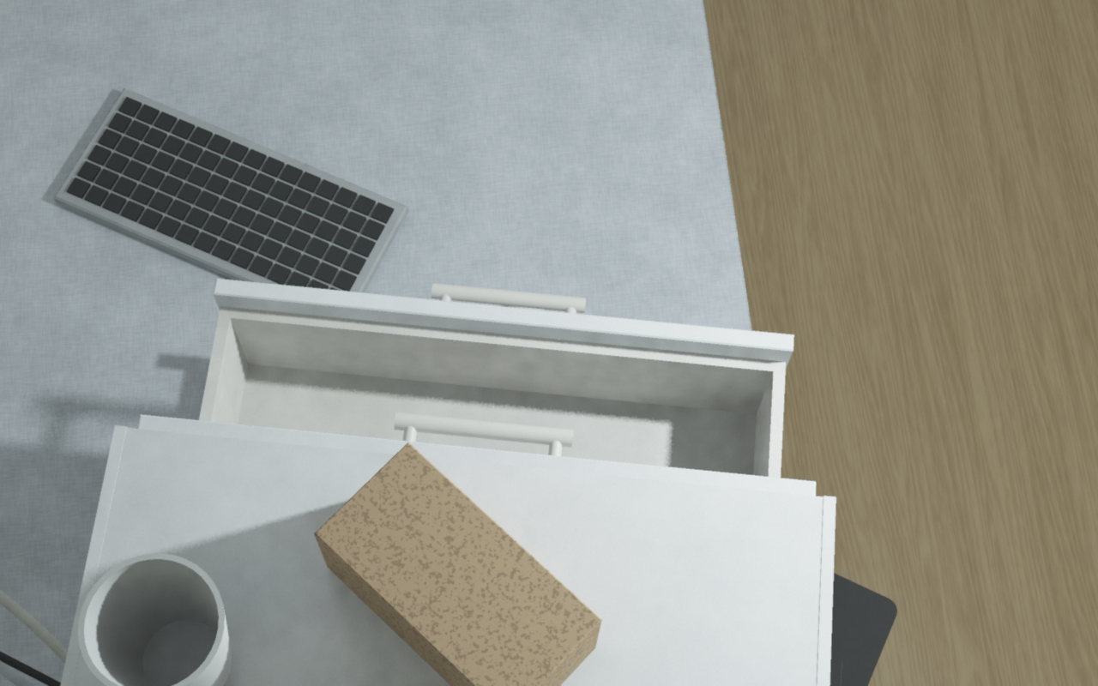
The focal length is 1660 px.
Input: What's nearer the camera in this picture, the cup at pixel (155, 625) or the point at (107, 439)? Answer in a sentence.
Output: The cup at pixel (155, 625) is closest.
Input: How far from the camera would you say the box at pixel (455, 580) is? Answer in a sentence.
Output: Its depth is about 0.85 m.
Input: Would you say the point at (235, 165) or the point at (351, 425) is farther from the camera? Answer in a sentence.
Output: That would be the point at (235, 165).
